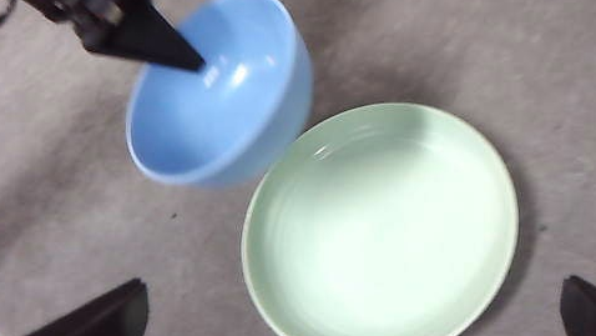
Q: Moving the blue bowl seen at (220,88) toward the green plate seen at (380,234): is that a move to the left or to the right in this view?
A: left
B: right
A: B: right
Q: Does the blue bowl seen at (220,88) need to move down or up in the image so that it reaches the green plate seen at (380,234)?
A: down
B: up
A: A: down
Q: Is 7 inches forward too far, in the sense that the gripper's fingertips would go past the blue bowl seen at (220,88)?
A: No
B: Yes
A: A: No
